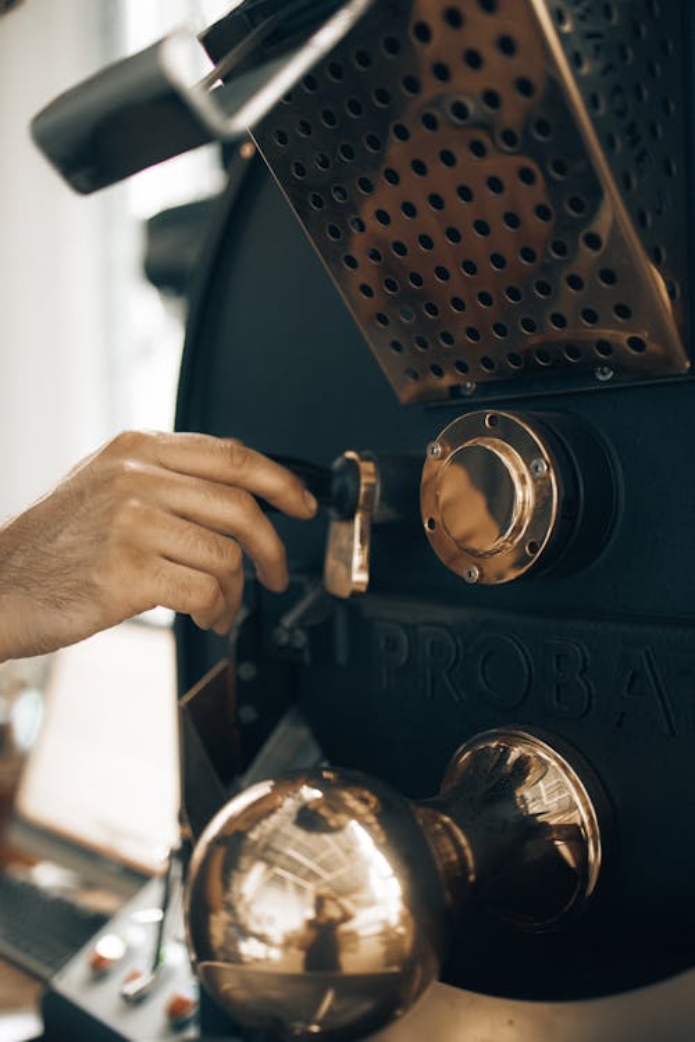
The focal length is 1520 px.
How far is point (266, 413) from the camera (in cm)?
111.2
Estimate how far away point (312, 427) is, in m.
1.076
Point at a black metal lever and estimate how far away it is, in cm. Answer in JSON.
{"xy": [348, 485], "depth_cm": 95.6}
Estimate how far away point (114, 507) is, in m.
1.024
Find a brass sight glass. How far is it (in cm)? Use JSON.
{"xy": [514, 495], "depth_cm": 86.0}
